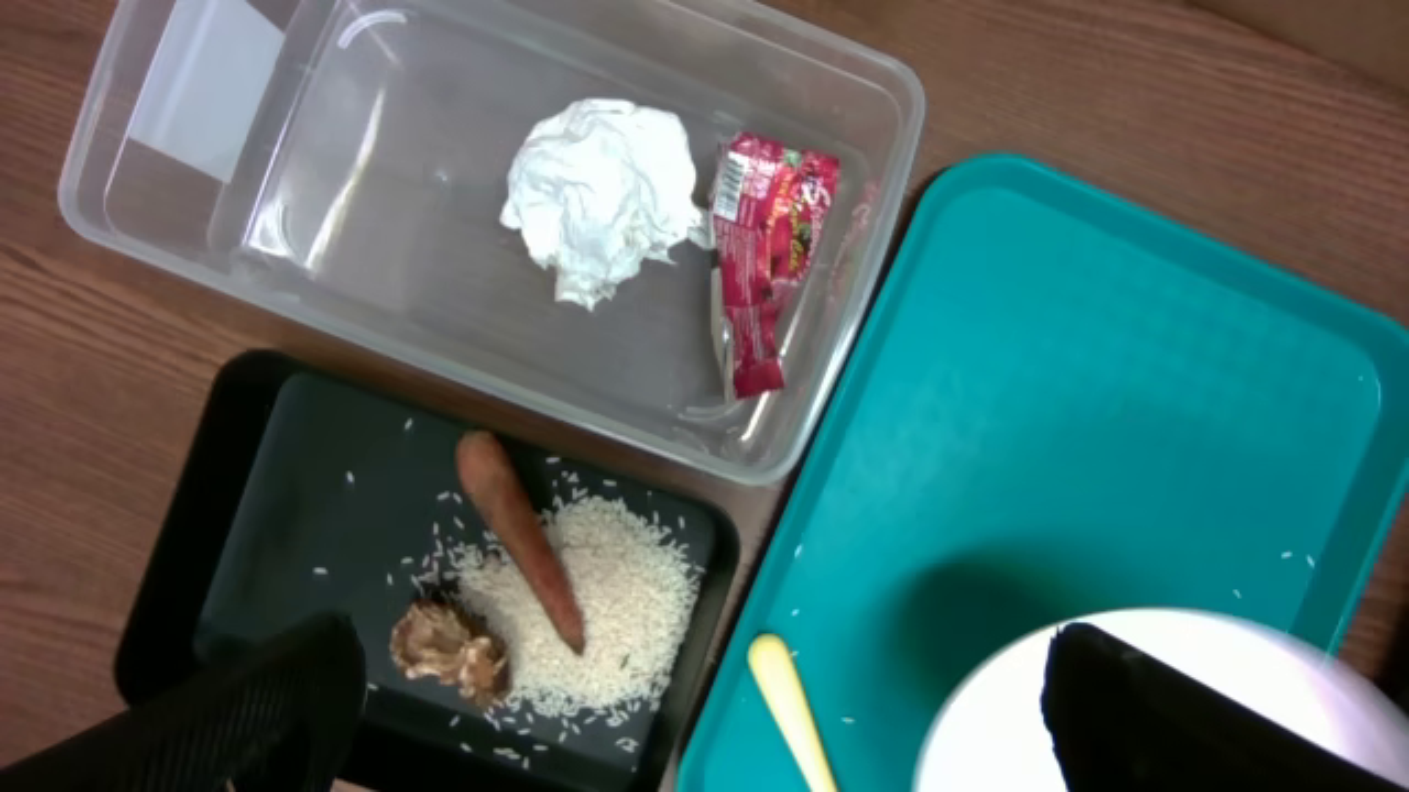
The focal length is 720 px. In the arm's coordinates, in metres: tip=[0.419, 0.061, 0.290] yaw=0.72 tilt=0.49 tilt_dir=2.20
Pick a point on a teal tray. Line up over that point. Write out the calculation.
Teal tray: at (1112, 430)
Going straight down, the gripper lands at: (679, 476)
Offset right in the image ≈ 0.241 m
Offset up in the image ≈ 0.026 m
Image right, in the arm's axes = (cos(yaw), sin(yaw)) = (cos(0.72), sin(0.72)) = (0.752, 0.659)
Image up, in the arm's axes = (-sin(yaw), cos(yaw)) = (-0.659, 0.752)
Move = offset right · image right + offset up · image up = 0.241 · (0.752, 0.659) + 0.026 · (-0.659, 0.752) = (0.164, 0.178) m
Goal = tip + move = (0.419, 0.061) + (0.164, 0.178) = (0.583, 0.239) m
Length of the move = √(0.164² + 0.178²) = 0.242 m
Lined up already (within 0.02 m)? 0.242 ≥ 0.02, so no
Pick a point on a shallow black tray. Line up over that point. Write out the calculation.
Shallow black tray: at (271, 518)
Going straight down, the gripper lands at: (679, 476)
Offset right in the image ≈ -0.219 m
Offset up in the image ≈ -0.024 m
Image right, in the arm's axes = (cos(yaw), sin(yaw)) = (cos(0.72), sin(0.72)) = (0.752, 0.659)
Image up, in the arm's axes = (-sin(yaw), cos(yaw)) = (-0.659, 0.752)
Move = offset right · image right + offset up · image up = -0.219 · (0.752, 0.659) + (-0.024) · (-0.659, 0.752) = (-0.149, -0.162) m
Goal = tip + move = (0.419, 0.061) + (-0.149, -0.162) = (0.270, -0.101) m
Length of the move = √((-0.149)² + (-0.162)²) = 0.220 m
Lined up already (within 0.02 m)? 0.220 ≥ 0.02, so no
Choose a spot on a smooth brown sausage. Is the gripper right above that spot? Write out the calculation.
Smooth brown sausage: at (481, 460)
Going straight down, the gripper lands at: (679, 476)
Offset right in the image ≈ -0.101 m
Offset up in the image ≈ 0.010 m
Image right, in the arm's axes = (cos(yaw), sin(yaw)) = (cos(0.72), sin(0.72)) = (0.752, 0.659)
Image up, in the arm's axes = (-sin(yaw), cos(yaw)) = (-0.659, 0.752)
Move = offset right · image right + offset up · image up = -0.101 · (0.752, 0.659) + 0.010 · (-0.659, 0.752) = (-0.083, -0.059) m
Goal = tip + move = (0.419, 0.061) + (-0.083, -0.059) = (0.336, 0.002) m
Length of the move = √((-0.083)² + (-0.059)²) = 0.102 m
Lined up (within 0.02 m)? 0.102 ≥ 0.02, so no
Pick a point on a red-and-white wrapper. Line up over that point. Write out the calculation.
Red-and-white wrapper: at (776, 183)
Going straight down, the gripper lands at: (679, 476)
Offset right in the image ≈ 0.047 m
Offset up in the image ≈ 0.151 m
Image right, in the arm's axes = (cos(yaw), sin(yaw)) = (cos(0.72), sin(0.72)) = (0.752, 0.659)
Image up, in the arm's axes = (-sin(yaw), cos(yaw)) = (-0.659, 0.752)
Move = offset right · image right + offset up · image up = 0.047 · (0.752, 0.659) + 0.151 · (-0.659, 0.752) = (-0.064, 0.145) m
Goal = tip + move = (0.419, 0.061) + (-0.064, 0.145) = (0.355, 0.206) m
Length of the move = √((-0.064)² + 0.145²) = 0.158 m
Lined up already (within 0.02 m)? 0.158 ≥ 0.02, so no
